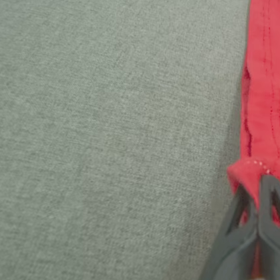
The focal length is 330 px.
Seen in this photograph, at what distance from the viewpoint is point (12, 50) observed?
7.69 inches

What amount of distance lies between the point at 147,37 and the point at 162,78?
0.040 metres

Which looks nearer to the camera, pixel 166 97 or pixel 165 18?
pixel 166 97

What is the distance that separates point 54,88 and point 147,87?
4.3cm

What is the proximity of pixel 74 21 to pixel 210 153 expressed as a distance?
12.1cm

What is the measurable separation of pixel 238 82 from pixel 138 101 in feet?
0.200

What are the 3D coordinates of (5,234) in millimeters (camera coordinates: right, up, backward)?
(-45, -33, -133)

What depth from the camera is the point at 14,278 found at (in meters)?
0.124

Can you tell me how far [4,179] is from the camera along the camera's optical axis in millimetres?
146

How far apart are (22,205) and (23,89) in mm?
61

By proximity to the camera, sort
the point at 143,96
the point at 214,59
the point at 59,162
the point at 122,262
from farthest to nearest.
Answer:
1. the point at 214,59
2. the point at 143,96
3. the point at 59,162
4. the point at 122,262

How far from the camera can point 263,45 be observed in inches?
8.42

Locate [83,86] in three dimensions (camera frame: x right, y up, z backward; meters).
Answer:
(-0.026, 0.027, -0.180)

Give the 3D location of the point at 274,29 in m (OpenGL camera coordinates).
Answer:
(0.097, 0.084, -0.231)

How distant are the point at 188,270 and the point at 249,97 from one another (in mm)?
95

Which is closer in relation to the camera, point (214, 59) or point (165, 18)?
point (214, 59)

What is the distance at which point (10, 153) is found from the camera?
0.153 meters

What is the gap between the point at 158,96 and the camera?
0.581 ft

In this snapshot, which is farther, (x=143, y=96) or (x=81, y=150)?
(x=143, y=96)

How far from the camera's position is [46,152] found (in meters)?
0.153

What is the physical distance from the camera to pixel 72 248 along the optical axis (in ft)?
0.423

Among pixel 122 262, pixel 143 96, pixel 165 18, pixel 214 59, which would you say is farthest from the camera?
pixel 165 18

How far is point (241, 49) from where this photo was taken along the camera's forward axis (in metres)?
0.215
